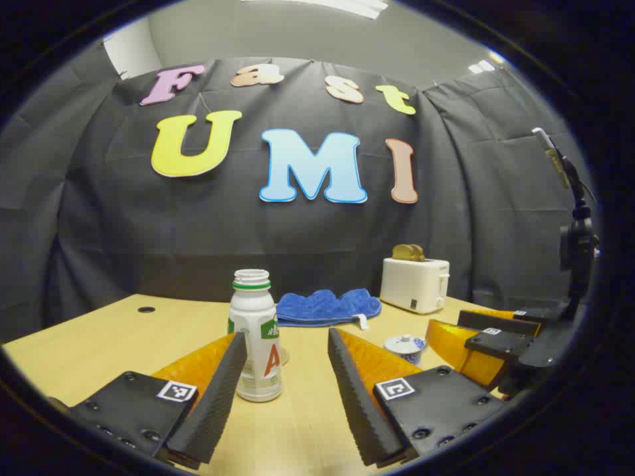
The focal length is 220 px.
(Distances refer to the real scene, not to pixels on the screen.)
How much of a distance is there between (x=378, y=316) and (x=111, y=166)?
1.157m

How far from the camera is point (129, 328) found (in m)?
0.311

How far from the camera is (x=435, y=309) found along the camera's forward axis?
526 mm

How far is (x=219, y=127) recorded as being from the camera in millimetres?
607

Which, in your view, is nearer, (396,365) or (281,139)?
(396,365)

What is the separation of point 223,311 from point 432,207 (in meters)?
0.882

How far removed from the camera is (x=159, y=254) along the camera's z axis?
55.5 cm

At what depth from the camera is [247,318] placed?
186 mm

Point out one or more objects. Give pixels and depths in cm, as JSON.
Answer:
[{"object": "tabletop", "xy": [124, 344], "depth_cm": 23.9}]

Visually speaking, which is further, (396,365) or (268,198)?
(268,198)

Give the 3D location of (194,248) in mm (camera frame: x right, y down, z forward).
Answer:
(-386, 36, 584)

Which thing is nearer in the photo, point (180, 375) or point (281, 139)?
point (180, 375)

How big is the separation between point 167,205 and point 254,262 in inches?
14.63

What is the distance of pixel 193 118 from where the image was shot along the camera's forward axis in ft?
1.917

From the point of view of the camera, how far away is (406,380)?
0.222 ft

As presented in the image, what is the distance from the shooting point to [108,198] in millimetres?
496

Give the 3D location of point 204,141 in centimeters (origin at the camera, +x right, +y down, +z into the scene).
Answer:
(-38.3, -39.4, 59.6)

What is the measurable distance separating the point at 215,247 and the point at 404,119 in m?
1.022
